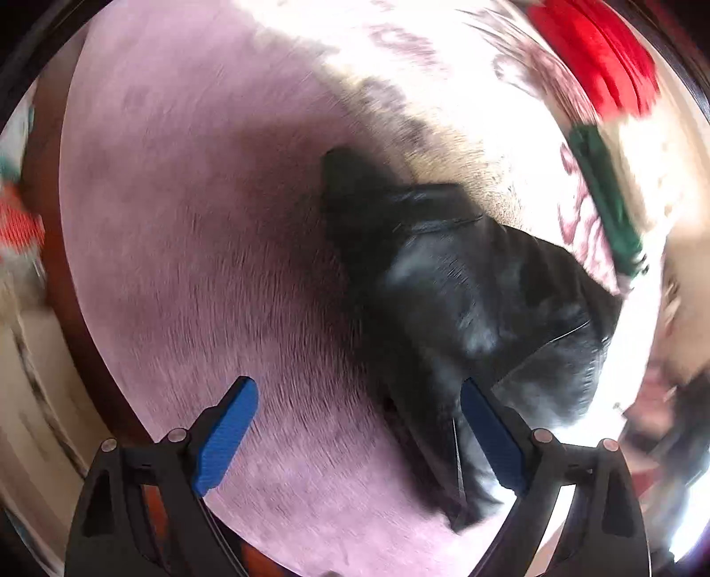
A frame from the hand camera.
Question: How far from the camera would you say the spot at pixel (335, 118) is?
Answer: Roughly 0.162 m

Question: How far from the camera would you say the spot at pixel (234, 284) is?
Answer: Roughly 0.137 m

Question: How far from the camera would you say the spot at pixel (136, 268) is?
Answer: Roughly 0.118 m

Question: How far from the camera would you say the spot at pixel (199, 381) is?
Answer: Roughly 0.119 m

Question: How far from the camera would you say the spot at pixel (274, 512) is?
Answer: Roughly 0.120 m

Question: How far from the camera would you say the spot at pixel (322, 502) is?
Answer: Roughly 0.132 m

